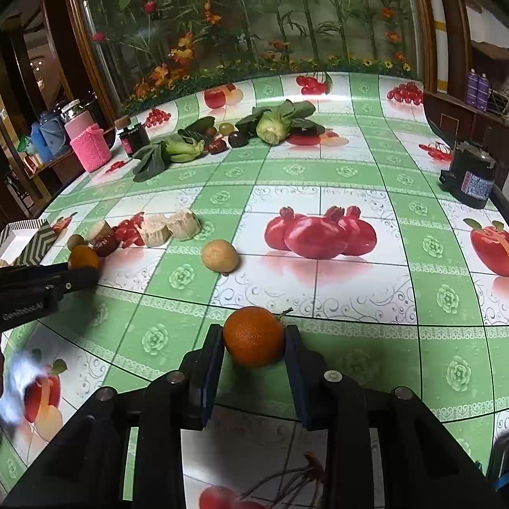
Question: Measuring x from the photo's centre, increasing to the left, is the red fruit seen at (x=361, y=235)'s horizontal error positive or negative?
Answer: negative

Question: If the small yellow fruit seen at (x=220, y=257) and the red fruit seen at (x=361, y=235) are sorted by x with reverse=False, which ends up last, the red fruit seen at (x=361, y=235) or the small yellow fruit seen at (x=220, y=257)?
Answer: the red fruit

